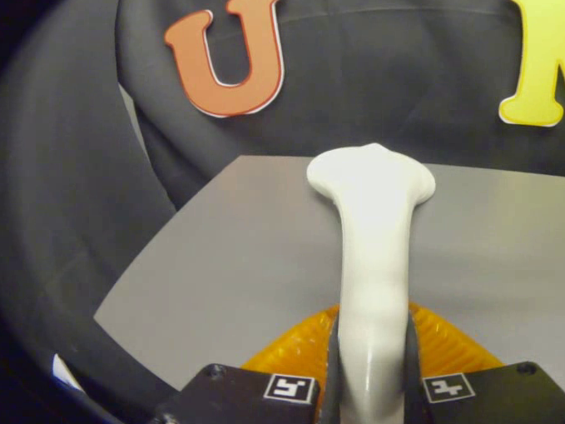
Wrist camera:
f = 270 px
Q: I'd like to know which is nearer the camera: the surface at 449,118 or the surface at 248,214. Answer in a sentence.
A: It looks like the surface at 248,214 is nearer.
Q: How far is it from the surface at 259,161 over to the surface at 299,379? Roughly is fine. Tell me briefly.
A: Approximately 243mm.
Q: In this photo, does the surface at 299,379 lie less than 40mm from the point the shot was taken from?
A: No.
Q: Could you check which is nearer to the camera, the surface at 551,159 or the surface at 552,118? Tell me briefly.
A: Closer: the surface at 552,118
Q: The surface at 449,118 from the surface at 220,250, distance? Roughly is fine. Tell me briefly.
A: Close to 345mm.
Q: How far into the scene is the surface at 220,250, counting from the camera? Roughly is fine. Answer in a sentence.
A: It's 189mm away.
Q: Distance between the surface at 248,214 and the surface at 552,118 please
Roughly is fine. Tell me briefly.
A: Approximately 435mm.
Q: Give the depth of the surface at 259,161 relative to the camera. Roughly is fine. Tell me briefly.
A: Approximately 280mm.
